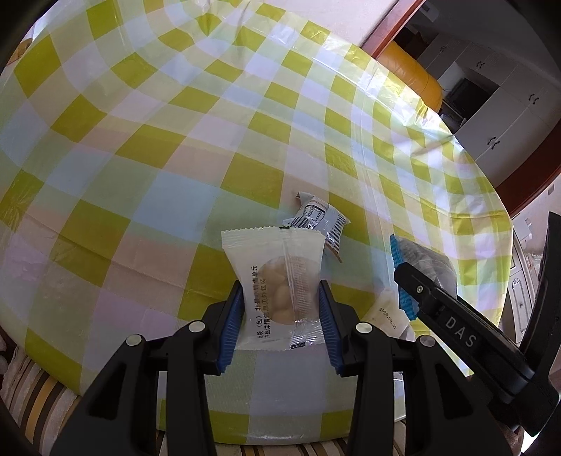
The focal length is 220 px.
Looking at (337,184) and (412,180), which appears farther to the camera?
(412,180)

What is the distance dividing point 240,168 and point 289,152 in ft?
0.257

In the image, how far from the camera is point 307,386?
129 mm

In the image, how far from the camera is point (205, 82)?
25.6 cm

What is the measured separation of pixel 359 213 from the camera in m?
0.254

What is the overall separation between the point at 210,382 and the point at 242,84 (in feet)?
1.270

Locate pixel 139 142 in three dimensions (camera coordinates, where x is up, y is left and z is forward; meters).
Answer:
(0.090, 0.140, 0.167)

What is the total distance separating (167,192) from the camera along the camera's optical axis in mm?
158

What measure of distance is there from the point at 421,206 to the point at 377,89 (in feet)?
0.970

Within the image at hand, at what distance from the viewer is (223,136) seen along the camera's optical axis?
0.719 feet

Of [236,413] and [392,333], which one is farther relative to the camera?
[392,333]

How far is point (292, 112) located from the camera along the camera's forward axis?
1.029 feet

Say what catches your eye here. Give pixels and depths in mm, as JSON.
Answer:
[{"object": "white snack packet", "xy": [277, 276], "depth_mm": 116}]

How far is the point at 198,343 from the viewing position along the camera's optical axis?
7.0 cm

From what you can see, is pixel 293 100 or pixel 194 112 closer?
pixel 194 112

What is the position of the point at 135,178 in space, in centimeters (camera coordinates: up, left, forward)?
(4.7, 12.4, 15.0)

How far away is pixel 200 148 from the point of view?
196 mm

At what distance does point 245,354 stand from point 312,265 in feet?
0.244
